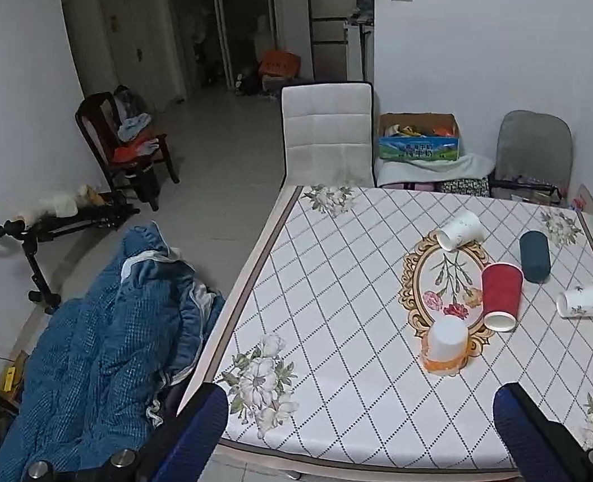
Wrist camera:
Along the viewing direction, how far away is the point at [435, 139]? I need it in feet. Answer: 4.2
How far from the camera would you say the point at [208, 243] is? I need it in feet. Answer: 6.8
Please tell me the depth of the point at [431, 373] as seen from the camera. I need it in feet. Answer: 1.7
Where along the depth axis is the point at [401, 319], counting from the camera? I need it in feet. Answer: 2.0
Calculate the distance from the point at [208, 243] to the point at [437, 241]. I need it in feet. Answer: 5.3
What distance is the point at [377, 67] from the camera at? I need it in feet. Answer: 4.5
